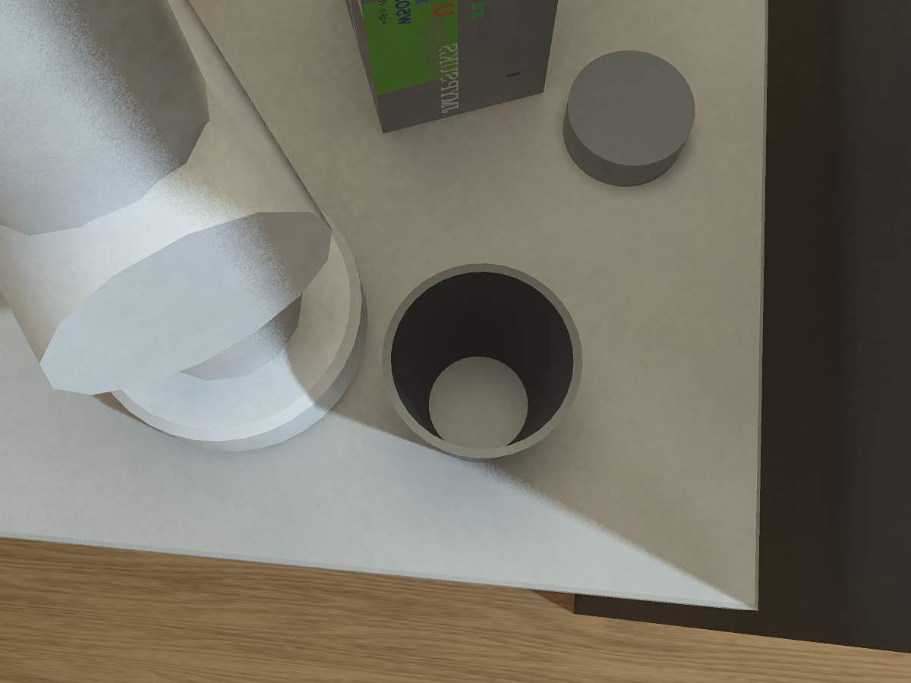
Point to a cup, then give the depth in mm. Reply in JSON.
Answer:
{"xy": [482, 361], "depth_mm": 412}

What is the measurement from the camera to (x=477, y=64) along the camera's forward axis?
0.408 m

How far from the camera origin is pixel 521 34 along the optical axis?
0.395 metres

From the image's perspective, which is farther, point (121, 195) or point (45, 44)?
point (121, 195)

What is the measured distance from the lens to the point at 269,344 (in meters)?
0.365

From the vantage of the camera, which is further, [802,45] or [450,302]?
[802,45]

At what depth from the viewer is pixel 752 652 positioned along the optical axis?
1.221 m

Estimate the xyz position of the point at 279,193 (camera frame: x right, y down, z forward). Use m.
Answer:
(-0.044, -0.037, 0.245)

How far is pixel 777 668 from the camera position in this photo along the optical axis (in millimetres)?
1216

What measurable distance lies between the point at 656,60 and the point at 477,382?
6.30 inches

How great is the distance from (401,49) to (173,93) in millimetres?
180

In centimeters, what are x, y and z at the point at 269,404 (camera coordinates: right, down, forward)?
(-7.1, 2.4, 37.7)

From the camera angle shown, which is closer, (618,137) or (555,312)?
(555,312)

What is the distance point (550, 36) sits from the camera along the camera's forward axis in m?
0.402

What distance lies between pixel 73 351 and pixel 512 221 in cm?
23.0

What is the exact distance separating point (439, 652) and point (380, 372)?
2.919ft

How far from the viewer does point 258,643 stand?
4.028ft

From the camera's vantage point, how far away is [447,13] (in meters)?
0.366
